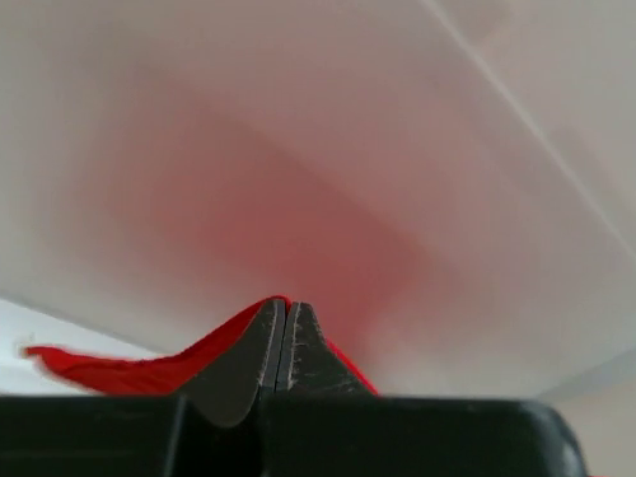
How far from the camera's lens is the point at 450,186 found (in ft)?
1.825

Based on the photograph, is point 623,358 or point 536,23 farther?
point 623,358

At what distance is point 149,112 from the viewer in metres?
0.448

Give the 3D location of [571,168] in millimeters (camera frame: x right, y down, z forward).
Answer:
(283, -78, 563)

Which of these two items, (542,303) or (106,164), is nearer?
(106,164)

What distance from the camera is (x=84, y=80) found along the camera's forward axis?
0.422m

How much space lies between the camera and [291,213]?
55.3 centimetres

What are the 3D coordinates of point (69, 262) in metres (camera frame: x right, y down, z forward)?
(-0.284, 0.028, 0.561)

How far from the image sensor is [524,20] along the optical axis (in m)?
0.438

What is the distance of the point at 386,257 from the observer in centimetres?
62.5

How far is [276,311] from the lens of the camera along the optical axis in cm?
13.1

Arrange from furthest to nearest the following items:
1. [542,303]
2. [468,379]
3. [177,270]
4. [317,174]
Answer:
[468,379] → [542,303] → [177,270] → [317,174]

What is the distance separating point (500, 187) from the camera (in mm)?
567

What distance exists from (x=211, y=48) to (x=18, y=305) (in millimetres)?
393

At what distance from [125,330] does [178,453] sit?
0.673m

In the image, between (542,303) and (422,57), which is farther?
(542,303)

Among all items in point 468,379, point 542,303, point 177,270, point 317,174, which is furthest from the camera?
point 468,379

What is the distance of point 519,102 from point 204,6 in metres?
0.306

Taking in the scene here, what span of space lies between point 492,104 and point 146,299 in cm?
45.5

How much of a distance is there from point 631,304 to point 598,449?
281mm

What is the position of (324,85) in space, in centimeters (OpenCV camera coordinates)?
(0.6, -13.7, 45.3)

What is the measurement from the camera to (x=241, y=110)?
1.504 ft

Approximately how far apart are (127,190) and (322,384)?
0.467m
